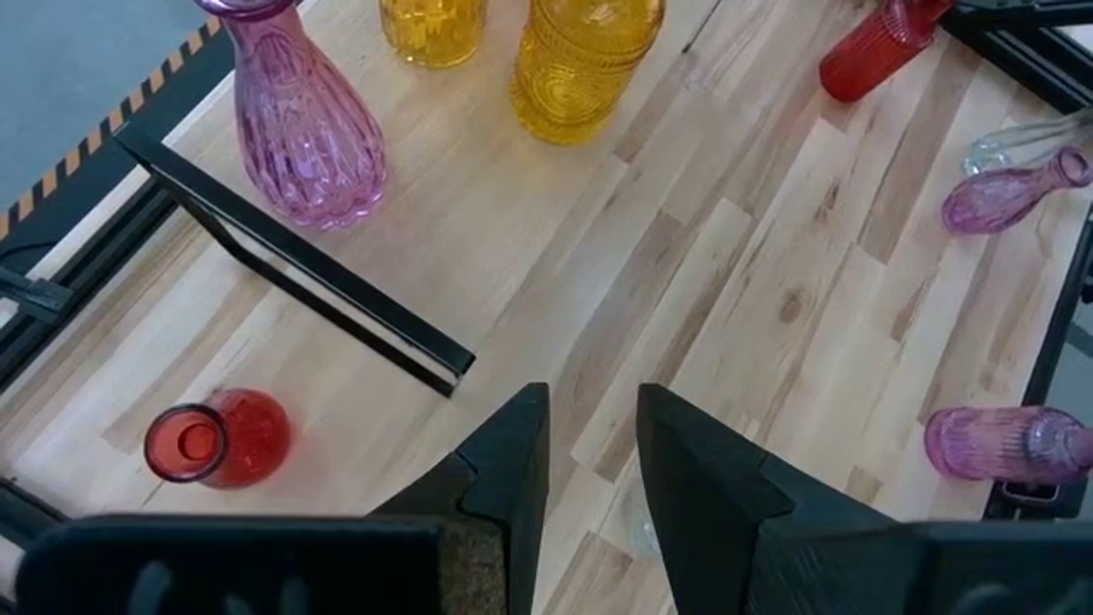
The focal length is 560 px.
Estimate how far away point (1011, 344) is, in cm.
55.2
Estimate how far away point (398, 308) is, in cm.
26.9
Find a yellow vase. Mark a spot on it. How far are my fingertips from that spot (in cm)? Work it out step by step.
Where the fingertips would meet: pixel (601, 409), depth ≈ 11.0 cm
Yellow vase: pixel (590, 36), depth ≈ 25.4 cm
Forward = object depth - fingertip depth = 25.4 - 11.0 = 14.4 cm
Right of the fingertips ≈ 0.8 cm
Down from the fingertips ≈ -14.6 cm
Total distance = √(forward² + right² + down²) = √(14.4² + 0.8² + (-14.6)²) = 20.5 cm
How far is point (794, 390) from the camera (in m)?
0.494
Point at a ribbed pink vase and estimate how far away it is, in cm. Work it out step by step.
Location: (309, 128)
Opposite edges: (238, 123), (352, 89)
Span in pixels = √((352 - 238)² + (123 - 89)²) = 119 px
True span ≈ 5.1 cm
Depth = focal length × true span / span in pixels = 560 × 5.1 / 119 = 24.0 cm
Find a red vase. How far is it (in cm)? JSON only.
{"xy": [214, 441], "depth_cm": 31.5}
